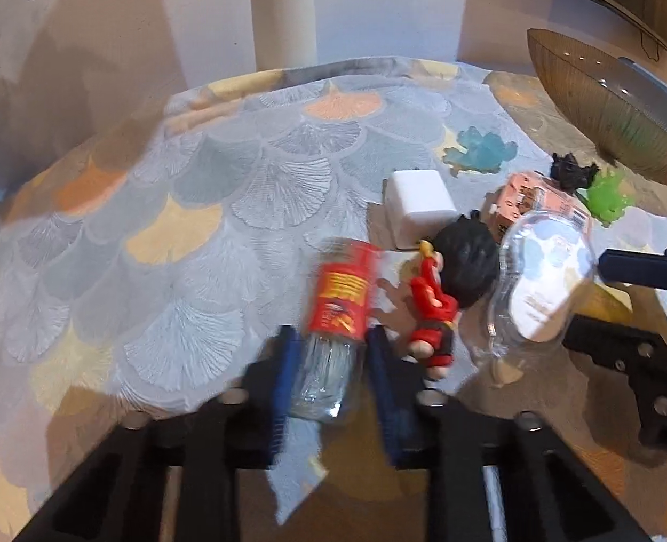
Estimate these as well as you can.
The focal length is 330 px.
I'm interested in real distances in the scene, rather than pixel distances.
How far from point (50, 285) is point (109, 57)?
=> 21.3 cm
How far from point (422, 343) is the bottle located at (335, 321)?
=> 3.2 cm
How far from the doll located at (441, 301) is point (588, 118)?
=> 22.0 cm
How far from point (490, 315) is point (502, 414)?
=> 4.0 cm
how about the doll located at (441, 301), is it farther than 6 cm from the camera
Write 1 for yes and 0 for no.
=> 1
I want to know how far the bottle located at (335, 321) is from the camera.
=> 11.9 cm
